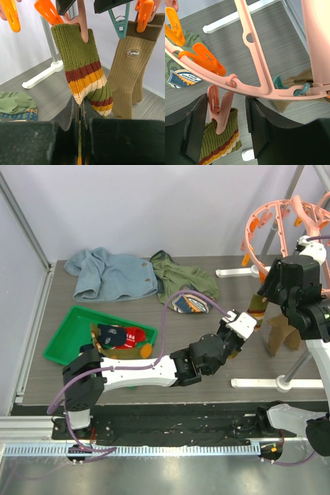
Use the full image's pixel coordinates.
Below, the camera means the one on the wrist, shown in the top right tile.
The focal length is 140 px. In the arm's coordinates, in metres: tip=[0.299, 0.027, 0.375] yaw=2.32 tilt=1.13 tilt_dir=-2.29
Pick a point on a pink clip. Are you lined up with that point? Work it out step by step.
Pink clip: at (220, 113)
Spot straight below the gripper: (226, 98)
Error right in the image ≈ -0.008 m
Error up in the image ≈ -0.016 m
Image right, in the arm's axes = (cos(yaw), sin(yaw)) = (cos(2.32), sin(2.32)) = (-0.681, 0.732)
Image up, in the arm's axes = (-sin(yaw), cos(yaw)) = (-0.732, -0.681)
Move = error right * image right + error up * image up = -0.008 * (-0.681, 0.732) + (-0.016) * (-0.732, -0.681) = (0.017, 0.005) m
Goal = tip + move = (0.299, 0.027) + (0.017, 0.005) = (0.316, 0.032) m
Length of the move = sqrt(0.017^2 + 0.005^2) = 0.018 m
Lined up (within 0.02 m)? 0.018 < 0.02, so yes
